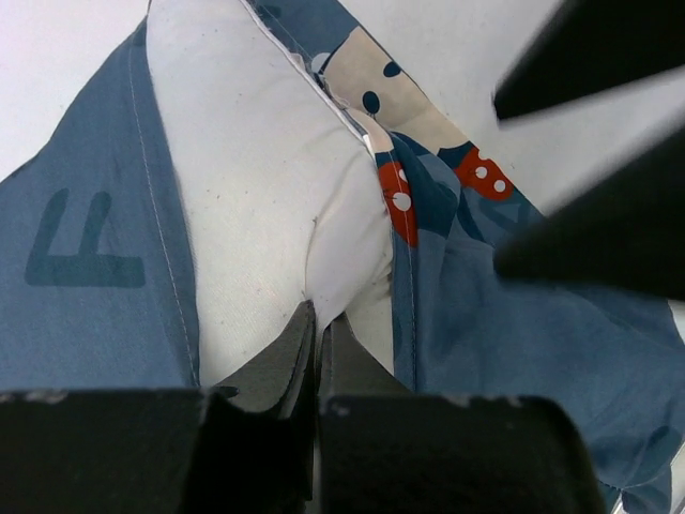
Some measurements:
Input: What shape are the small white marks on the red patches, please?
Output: Round dots
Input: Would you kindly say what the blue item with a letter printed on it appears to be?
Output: It appears to be a piece of blue fabric, like a cover, with a stitched edge.
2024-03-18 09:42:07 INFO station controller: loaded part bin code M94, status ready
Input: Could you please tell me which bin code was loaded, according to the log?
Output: M94
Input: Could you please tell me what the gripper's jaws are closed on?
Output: The gripper's jaws are holding a pinched fold of white fabric.
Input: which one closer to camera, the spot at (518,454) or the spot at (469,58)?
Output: That would be the spot at (518,454).
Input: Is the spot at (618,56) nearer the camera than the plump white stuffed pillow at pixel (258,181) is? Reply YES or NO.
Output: YES
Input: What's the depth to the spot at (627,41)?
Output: Depth: 5.1 inches.
